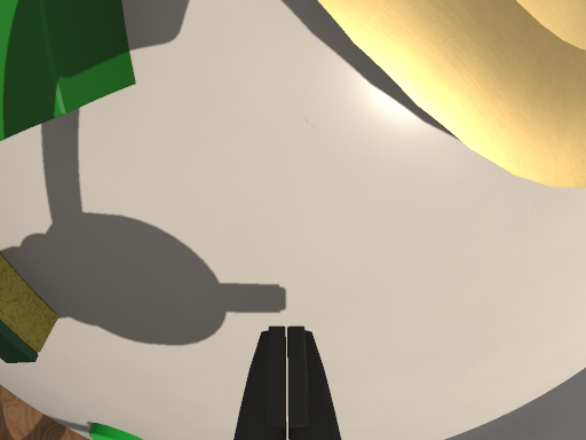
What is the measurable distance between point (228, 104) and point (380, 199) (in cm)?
5.7

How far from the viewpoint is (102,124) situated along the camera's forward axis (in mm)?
79

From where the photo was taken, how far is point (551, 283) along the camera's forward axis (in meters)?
0.131

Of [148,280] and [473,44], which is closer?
[473,44]

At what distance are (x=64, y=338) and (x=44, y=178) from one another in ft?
0.425

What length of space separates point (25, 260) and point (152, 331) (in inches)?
3.17

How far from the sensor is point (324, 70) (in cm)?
7.4

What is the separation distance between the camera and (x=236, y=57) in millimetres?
71

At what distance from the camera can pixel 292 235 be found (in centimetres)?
10.5

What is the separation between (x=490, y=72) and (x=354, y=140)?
0.045 metres

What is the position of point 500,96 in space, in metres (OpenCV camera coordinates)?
(0.057, -0.034, 0.063)

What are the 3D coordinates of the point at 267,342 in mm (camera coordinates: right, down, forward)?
(-9, 42, 97)

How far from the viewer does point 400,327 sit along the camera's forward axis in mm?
139

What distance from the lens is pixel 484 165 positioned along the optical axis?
0.090 metres

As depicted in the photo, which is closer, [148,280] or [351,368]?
[148,280]

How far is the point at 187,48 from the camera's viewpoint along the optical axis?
69mm

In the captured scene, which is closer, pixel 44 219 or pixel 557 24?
pixel 557 24
